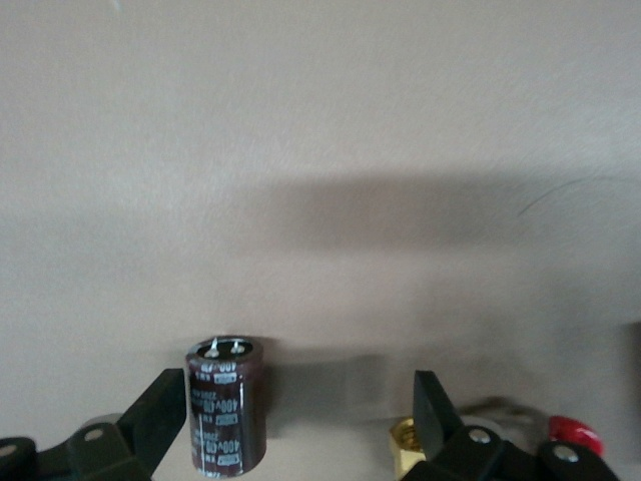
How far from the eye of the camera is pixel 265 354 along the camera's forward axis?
0.553ft

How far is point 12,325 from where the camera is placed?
0.176 meters

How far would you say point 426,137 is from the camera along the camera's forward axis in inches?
6.00

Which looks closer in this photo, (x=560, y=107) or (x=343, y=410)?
(x=560, y=107)

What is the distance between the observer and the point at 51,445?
0.598 ft

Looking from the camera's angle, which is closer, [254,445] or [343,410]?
[254,445]

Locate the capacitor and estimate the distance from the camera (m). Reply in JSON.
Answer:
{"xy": [225, 419], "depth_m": 0.140}

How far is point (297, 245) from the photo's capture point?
6.36 inches

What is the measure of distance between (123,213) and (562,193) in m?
0.180

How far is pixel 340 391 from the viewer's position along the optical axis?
16.8cm

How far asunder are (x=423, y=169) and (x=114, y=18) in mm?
138

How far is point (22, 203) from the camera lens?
16.8 cm

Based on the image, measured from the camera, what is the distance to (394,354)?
0.164 metres

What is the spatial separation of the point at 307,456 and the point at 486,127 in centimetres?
15.9

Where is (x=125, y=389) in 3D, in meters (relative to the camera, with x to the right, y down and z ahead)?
(-0.090, 0.066, 0.176)

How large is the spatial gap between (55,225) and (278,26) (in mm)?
127

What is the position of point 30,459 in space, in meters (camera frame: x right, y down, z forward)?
(-0.074, 0.054, 0.098)

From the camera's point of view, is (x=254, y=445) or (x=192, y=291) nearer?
(x=254, y=445)
